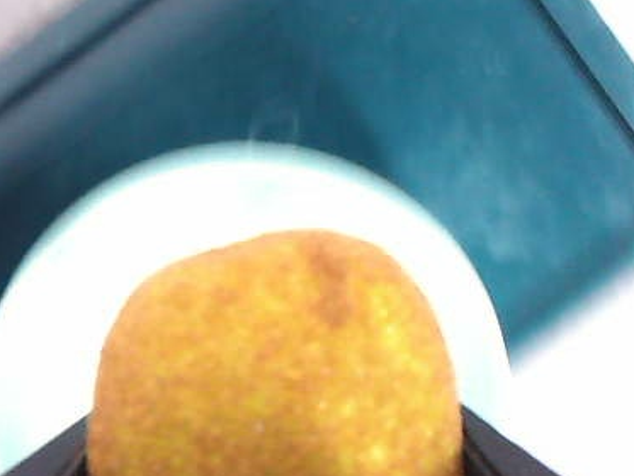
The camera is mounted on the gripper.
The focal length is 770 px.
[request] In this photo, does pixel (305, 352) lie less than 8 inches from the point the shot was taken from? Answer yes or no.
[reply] yes
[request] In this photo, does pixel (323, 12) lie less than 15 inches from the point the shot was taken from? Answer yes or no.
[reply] yes
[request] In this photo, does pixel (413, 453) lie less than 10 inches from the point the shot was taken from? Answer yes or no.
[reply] yes
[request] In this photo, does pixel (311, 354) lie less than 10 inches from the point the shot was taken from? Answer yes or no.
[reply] yes
